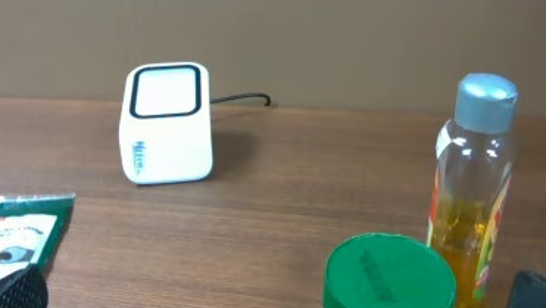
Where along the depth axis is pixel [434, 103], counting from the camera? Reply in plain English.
It's 60.5 centimeters away.
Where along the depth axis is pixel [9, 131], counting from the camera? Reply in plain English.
It's 57.4 centimeters away.
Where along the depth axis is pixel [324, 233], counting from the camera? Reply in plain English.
It's 40.4 centimeters away.
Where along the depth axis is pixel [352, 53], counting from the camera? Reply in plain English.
It's 58.9 centimeters away.
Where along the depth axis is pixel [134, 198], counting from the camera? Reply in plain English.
It's 45.3 centimeters away.
